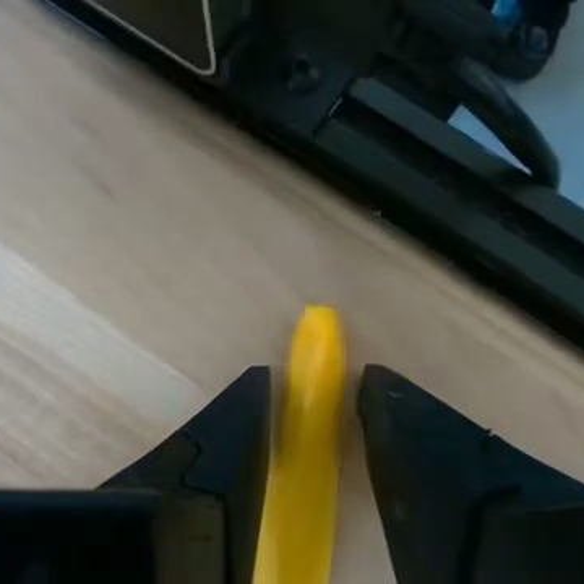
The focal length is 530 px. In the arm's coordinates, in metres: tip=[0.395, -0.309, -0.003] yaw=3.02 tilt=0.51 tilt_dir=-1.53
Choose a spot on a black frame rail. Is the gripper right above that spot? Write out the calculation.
Black frame rail: pixel (558, 244)
Spot straight below the gripper: (319, 388)
Offset right in the picture ≈ 0.052 m
Offset up in the picture ≈ 0.030 m
Picture right, in the arm's axes = (cos(yaw), sin(yaw)) = (cos(3.02), sin(3.02)) = (-0.993, 0.121)
Picture up, in the arm's axes = (-sin(yaw), cos(yaw)) = (-0.121, -0.993)
Move = offset right × picture right + offset up × picture up = 0.052 × (-0.993, 0.121) + 0.030 × (-0.121, -0.993) = (-0.055, -0.023) m
New position = tip + move = (0.395, -0.309) + (-0.055, -0.023) = (0.340, -0.332) m
Length of the move = √((-0.055)² + (-0.023)²) = 0.060 m
Lined up (within 0.02 m)? 0.060 ≥ 0.02, so no
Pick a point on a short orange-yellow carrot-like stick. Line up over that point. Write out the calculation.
Short orange-yellow carrot-like stick: pixel (305, 438)
Spot straight below the gripper: (319, 388)
Offset right in the picture ≈ -0.003 m
Offset up in the picture ≈ -0.010 m
Picture right, in the arm's axes = (cos(yaw), sin(yaw)) = (cos(3.02), sin(3.02)) = (-0.993, 0.121)
Picture up, in the arm's axes = (-sin(yaw), cos(yaw)) = (-0.121, -0.993)
Move = offset right × picture right + offset up × picture up = -0.003 × (-0.993, 0.121) + (-0.010) × (-0.121, -0.993) = (0.004, 0.010) m
New position = tip + move = (0.395, -0.309) + (0.004, 0.010) = (0.399, -0.299) m
Length of the move = √(0.004² + 0.010²) = 0.011 m
Lined up before moving (within 0.02 m)? 0.011 < 0.02, so yes
